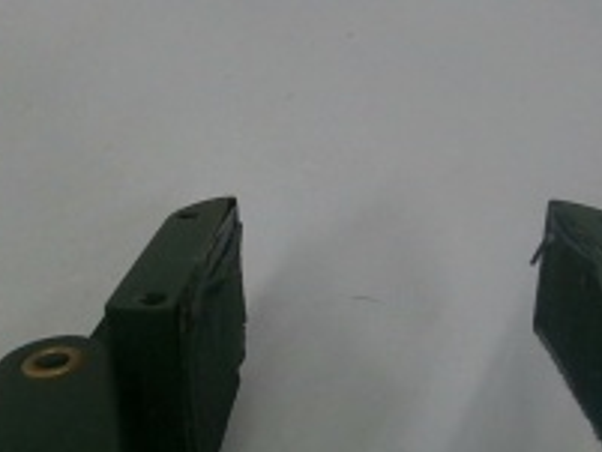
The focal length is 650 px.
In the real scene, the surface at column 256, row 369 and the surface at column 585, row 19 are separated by 5.0 in, point to point.
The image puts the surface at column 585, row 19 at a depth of 6.7 in.
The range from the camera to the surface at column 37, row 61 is 5.8 in.
